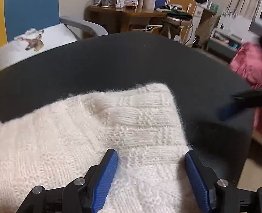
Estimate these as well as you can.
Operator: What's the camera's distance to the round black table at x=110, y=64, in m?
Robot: Roughly 0.365m.
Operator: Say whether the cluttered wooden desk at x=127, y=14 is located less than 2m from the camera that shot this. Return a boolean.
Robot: True
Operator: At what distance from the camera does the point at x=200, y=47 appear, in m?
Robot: Roughly 2.329m.
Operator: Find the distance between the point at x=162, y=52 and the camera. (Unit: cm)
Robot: Roughly 46.3cm.
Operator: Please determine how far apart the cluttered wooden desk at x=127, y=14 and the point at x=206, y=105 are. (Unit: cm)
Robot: Roughly 95.2cm.
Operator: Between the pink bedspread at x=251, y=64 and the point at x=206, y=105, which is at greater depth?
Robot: The pink bedspread at x=251, y=64.
